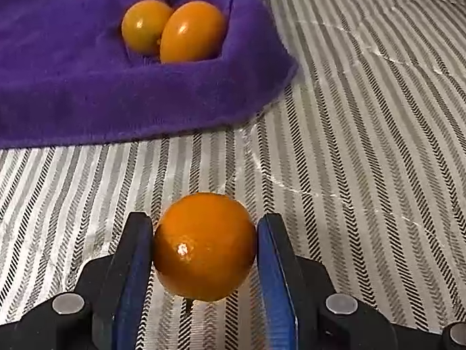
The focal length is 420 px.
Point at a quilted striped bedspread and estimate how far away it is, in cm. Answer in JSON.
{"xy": [434, 155], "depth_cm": 16.8}
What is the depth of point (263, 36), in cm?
20.7
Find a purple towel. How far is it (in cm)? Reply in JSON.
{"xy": [67, 11], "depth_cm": 32.8}
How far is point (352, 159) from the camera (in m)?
0.176
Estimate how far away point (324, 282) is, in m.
0.086
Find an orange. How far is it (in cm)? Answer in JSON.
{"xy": [205, 237], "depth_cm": 10.9}
